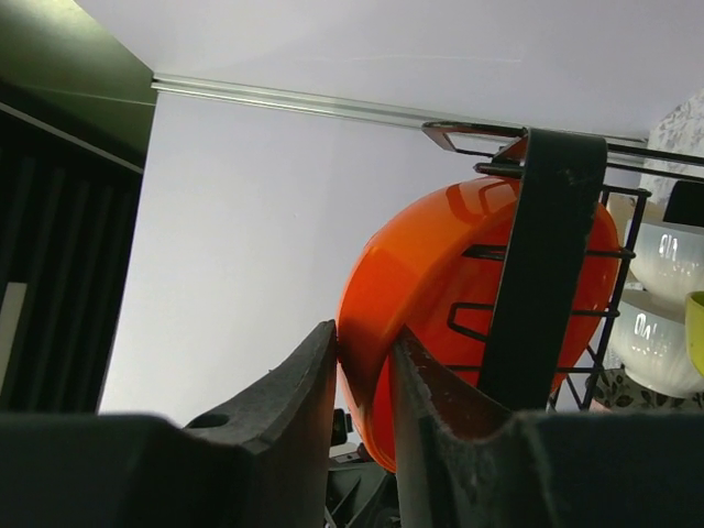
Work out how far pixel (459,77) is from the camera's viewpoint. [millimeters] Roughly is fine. 710
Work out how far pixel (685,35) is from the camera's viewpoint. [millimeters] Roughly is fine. 507
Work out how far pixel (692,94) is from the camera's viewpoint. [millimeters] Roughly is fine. 619
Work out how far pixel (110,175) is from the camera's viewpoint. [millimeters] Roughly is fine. 2410
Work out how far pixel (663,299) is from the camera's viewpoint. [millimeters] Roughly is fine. 353
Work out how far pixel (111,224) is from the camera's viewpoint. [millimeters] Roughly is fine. 2600
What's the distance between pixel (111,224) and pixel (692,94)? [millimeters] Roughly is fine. 2646
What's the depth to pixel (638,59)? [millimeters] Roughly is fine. 570
